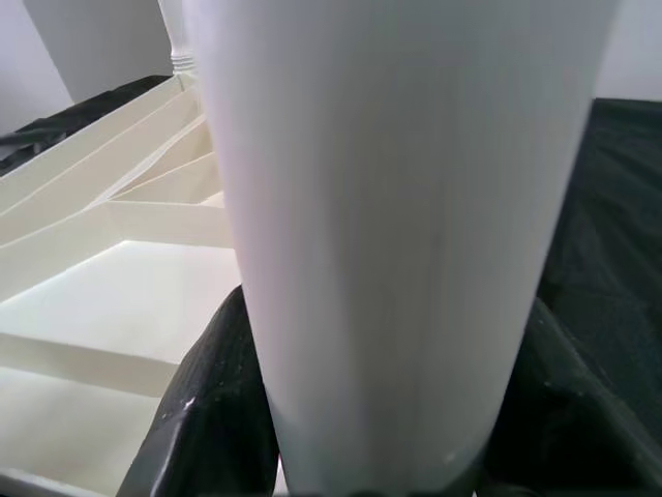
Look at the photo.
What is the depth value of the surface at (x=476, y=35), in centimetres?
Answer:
Its depth is about 4.0 centimetres.
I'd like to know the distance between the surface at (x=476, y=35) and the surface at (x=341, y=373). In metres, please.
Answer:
Best guess: 0.040 metres.
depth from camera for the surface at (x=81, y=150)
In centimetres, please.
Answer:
Maybe 32.6 centimetres.
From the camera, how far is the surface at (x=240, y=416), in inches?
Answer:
2.3 inches or so.
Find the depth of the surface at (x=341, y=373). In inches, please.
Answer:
Looks like 2.1 inches.
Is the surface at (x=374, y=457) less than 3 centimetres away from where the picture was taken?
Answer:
No
